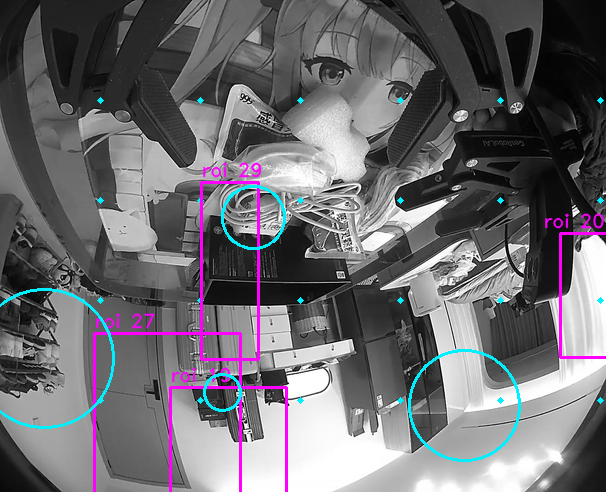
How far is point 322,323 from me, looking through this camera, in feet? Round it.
7 ft
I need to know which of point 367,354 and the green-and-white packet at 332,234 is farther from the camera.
point 367,354
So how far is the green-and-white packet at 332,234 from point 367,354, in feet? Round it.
8 ft
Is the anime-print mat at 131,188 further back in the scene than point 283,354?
no
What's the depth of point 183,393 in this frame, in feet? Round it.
5 ft
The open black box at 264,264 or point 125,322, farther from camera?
point 125,322
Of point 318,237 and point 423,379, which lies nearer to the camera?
point 318,237
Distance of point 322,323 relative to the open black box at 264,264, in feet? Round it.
7 ft
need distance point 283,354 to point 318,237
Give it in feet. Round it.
6 ft
